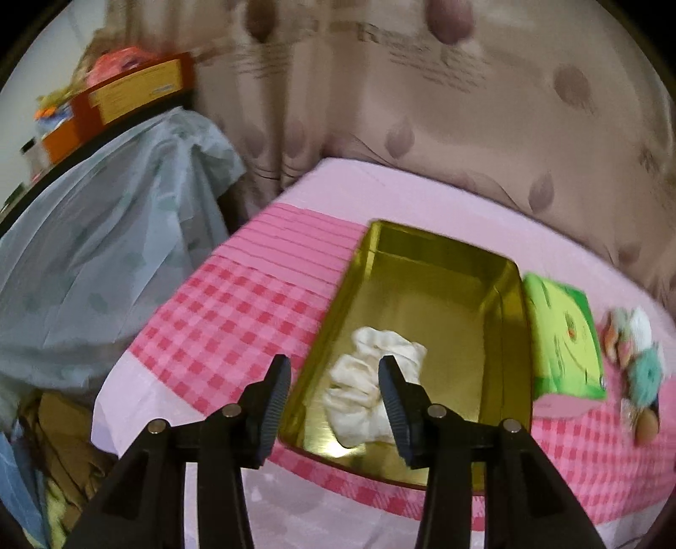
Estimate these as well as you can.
(1) Estimate the distance between the camera and the bed at (220, 313). Give it in millimetres. Use a full sentence.
Solution: The camera is separated from the bed at (220, 313) by 251 mm.
(2) Estimate the distance between the camera and the shallow gold-coloured metal tray at (502, 321). Give it in millimetres. Use a full sentence.
Solution: The camera is separated from the shallow gold-coloured metal tray at (502, 321) by 239 mm.
(3) Estimate the distance between the camera and the spot at (175, 456). Give it in millimetres. Use a full sentence.
Solution: The camera is separated from the spot at (175, 456) by 59 mm.
(4) Estimate the distance between the camera and the spot at (325, 73). Give it in millimetres. Use a full sentence.
Solution: The camera is separated from the spot at (325, 73) by 355 mm.
(5) Estimate the distance between the camera and the spot at (405, 436). Give it in millimetres. Use a full sentence.
Solution: The camera is separated from the spot at (405, 436) by 73 mm.
(6) Estimate the distance between the camera and the spot at (360, 221). Give it in millimetres. Use a full sentence.
Solution: The camera is separated from the spot at (360, 221) by 352 mm.
(7) How far apart are the shallow gold-coloured metal tray at (502, 321) and the bed at (220, 313) in real space, point to point, in millimetres? Use a full sentence.
Solution: As the crow flies, the shallow gold-coloured metal tray at (502, 321) to the bed at (220, 313) is 302 mm.
(8) What distance is there between the spot at (405, 436) and the spot at (325, 73), in millimetres? Use a full sentence.
Solution: Between the spot at (405, 436) and the spot at (325, 73), the distance is 533 mm.
